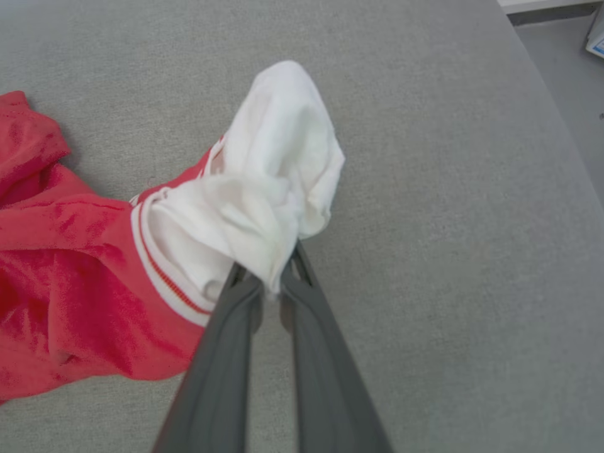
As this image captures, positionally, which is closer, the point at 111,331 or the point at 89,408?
the point at 111,331

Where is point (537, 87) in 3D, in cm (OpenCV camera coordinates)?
(19.0, -11.3, 26.0)

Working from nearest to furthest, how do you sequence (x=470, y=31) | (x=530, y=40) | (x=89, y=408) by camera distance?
(x=89, y=408) → (x=470, y=31) → (x=530, y=40)

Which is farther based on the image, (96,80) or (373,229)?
(96,80)

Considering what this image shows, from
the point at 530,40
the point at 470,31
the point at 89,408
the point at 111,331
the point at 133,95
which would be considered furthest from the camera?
the point at 530,40

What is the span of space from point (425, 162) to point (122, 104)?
0.242 meters

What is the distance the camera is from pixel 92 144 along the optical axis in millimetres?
223

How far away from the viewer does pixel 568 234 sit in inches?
8.92

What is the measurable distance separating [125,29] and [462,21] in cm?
30.2

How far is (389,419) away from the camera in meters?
0.195

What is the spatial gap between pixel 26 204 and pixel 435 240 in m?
0.275

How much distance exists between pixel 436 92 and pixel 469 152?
54 millimetres

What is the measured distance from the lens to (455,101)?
24.8 centimetres

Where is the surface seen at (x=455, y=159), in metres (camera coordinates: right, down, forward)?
(0.111, -0.049, 0.234)

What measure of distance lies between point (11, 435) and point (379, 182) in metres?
0.313

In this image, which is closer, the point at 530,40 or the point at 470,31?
the point at 470,31

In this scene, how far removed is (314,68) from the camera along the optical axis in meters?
0.249

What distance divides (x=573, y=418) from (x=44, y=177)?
39.3 centimetres

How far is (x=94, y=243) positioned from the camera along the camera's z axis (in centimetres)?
15.0

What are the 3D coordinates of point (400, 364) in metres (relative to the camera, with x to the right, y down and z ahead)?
(0.062, 0.087, 0.201)

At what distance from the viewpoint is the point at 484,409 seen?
199mm

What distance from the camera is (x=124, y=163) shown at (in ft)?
0.720

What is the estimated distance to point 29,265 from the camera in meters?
0.167
